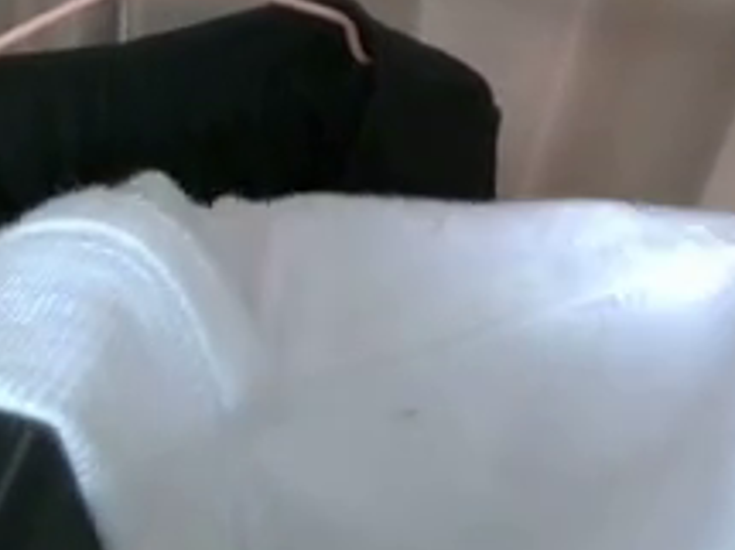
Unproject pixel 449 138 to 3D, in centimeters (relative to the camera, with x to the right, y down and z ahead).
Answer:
(4.4, -7.2, 58.7)

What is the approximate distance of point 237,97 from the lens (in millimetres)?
531

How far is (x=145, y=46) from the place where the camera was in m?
0.508

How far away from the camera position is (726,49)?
64.5 cm

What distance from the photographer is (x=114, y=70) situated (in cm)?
49.9

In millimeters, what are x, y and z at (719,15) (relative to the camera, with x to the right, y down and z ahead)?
(207, -153, 636)

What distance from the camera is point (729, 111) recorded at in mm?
667

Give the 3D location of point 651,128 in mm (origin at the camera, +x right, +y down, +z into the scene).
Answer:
(180, -94, 692)

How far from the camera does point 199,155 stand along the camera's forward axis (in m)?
0.533

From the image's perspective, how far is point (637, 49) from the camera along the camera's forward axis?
0.665 m

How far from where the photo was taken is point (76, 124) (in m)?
0.498

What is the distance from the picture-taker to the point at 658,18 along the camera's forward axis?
2.135 ft
